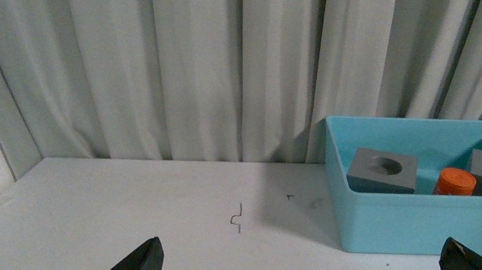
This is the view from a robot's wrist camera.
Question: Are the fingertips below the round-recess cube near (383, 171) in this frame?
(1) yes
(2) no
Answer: 1

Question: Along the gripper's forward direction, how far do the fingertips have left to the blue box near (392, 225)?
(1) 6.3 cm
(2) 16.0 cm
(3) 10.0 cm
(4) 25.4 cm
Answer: 4

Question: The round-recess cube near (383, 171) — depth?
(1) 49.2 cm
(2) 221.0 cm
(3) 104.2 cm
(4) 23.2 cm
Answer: 1

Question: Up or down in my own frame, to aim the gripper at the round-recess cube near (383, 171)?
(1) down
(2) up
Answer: 1

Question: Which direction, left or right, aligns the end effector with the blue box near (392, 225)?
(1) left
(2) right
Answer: 2

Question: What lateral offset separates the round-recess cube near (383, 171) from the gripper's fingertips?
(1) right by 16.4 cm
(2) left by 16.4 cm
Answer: 1

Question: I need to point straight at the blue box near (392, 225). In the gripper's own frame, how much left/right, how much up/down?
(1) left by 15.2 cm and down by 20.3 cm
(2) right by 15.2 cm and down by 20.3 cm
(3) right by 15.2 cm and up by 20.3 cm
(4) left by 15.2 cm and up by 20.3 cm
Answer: 2

